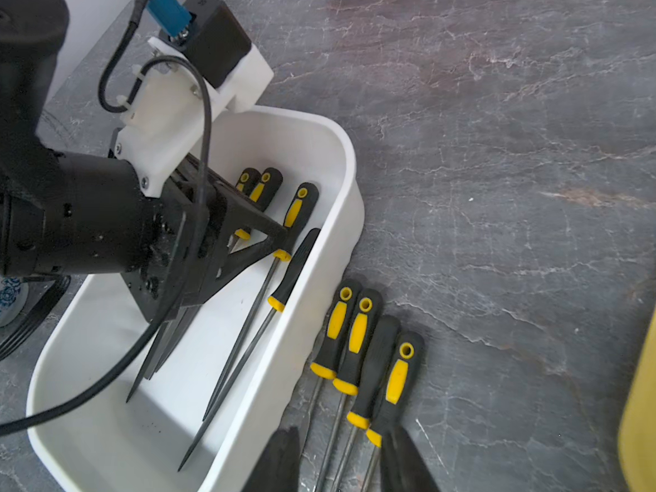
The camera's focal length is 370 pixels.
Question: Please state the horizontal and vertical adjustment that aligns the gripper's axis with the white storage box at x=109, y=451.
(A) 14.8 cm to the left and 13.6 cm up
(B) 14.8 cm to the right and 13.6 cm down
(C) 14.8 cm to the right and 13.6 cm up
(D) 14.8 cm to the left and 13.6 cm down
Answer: D

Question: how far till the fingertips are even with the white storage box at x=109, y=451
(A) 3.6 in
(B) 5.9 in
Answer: A

